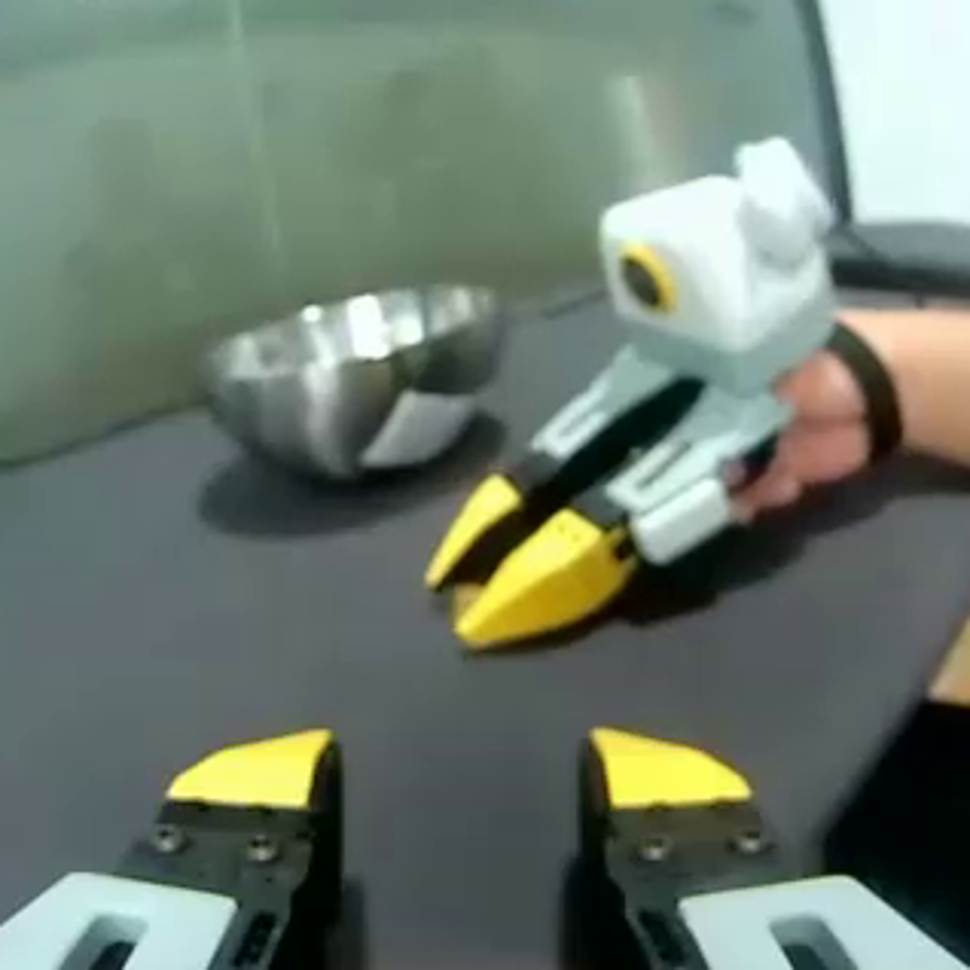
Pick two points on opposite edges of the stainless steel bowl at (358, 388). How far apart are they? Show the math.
Real size ≈ 15.6 cm
Opposite edges: (217, 414), (495, 358)
Apparent size = √((495 - 217)² + (414 - 358)²) = 284 px
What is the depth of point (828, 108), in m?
1.277
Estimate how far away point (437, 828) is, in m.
0.153
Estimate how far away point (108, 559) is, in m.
0.340
